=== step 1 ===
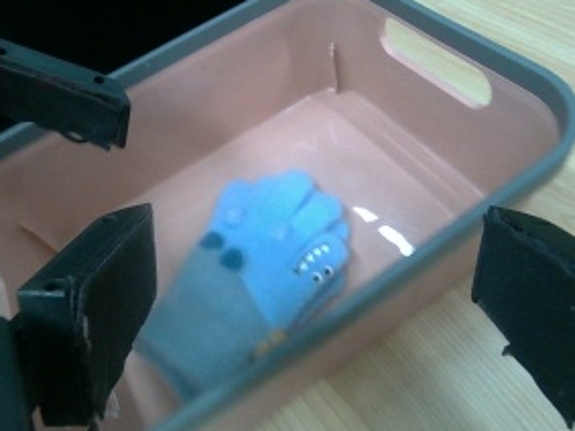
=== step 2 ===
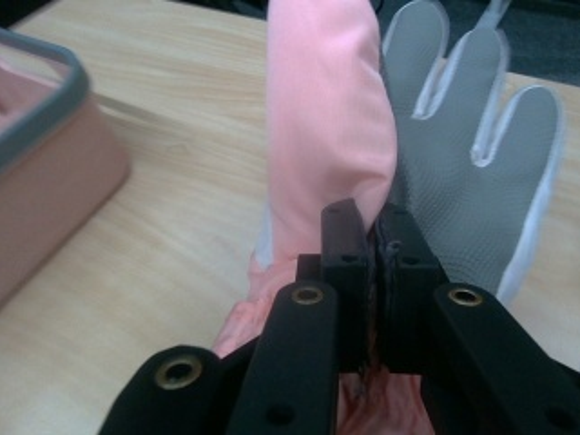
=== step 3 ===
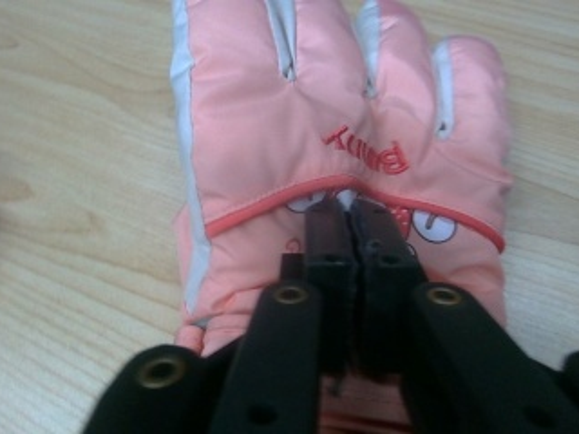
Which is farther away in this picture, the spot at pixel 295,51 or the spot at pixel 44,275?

the spot at pixel 44,275

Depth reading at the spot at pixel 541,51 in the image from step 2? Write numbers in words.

one hundred twenty-eight centimetres

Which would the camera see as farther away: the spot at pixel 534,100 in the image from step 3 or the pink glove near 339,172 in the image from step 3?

the spot at pixel 534,100 in the image from step 3

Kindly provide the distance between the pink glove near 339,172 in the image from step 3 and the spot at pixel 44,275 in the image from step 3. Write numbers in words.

eleven centimetres

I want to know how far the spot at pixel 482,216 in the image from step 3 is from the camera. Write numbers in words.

nine centimetres

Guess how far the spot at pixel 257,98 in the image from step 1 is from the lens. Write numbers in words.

thirty-one centimetres

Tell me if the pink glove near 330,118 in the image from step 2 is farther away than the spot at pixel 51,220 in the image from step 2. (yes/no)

no

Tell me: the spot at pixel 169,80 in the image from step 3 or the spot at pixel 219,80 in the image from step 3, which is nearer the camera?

the spot at pixel 219,80 in the image from step 3

